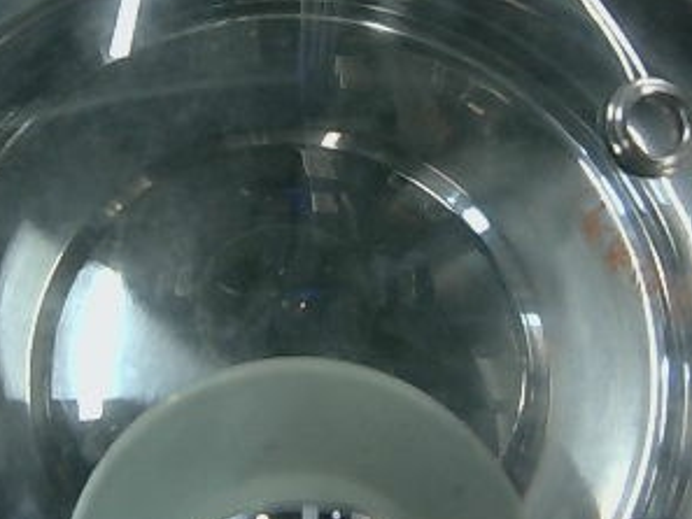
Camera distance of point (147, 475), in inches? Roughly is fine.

6 inches

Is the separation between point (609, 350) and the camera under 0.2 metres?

Nope

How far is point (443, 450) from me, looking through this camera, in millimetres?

159 millimetres

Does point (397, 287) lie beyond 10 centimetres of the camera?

Yep

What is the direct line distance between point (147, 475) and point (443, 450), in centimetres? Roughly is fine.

4 centimetres

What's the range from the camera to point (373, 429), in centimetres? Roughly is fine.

16 centimetres

